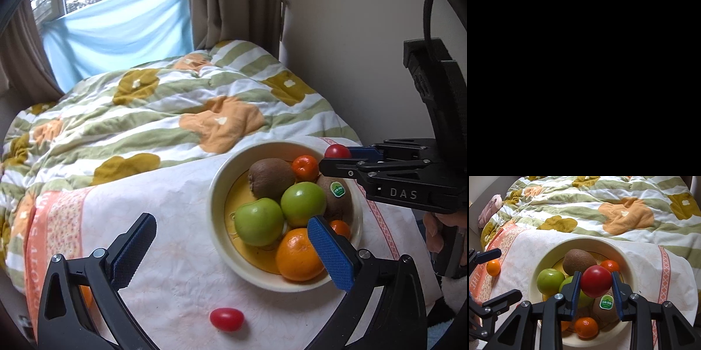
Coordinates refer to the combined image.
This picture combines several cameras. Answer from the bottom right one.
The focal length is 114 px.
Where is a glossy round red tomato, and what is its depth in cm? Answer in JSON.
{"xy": [596, 280], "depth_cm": 10.1}
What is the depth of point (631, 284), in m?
0.16
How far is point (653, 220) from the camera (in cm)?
45.3
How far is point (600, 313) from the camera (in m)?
0.14
